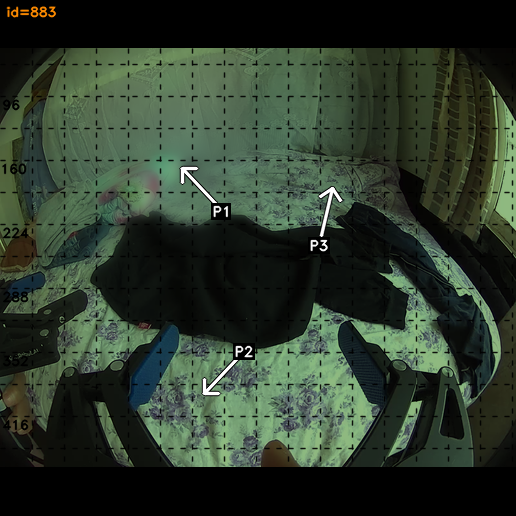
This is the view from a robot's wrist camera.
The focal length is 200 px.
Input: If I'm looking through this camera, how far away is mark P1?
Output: ~30.8 inches
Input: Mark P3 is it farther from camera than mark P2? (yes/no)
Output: Yes
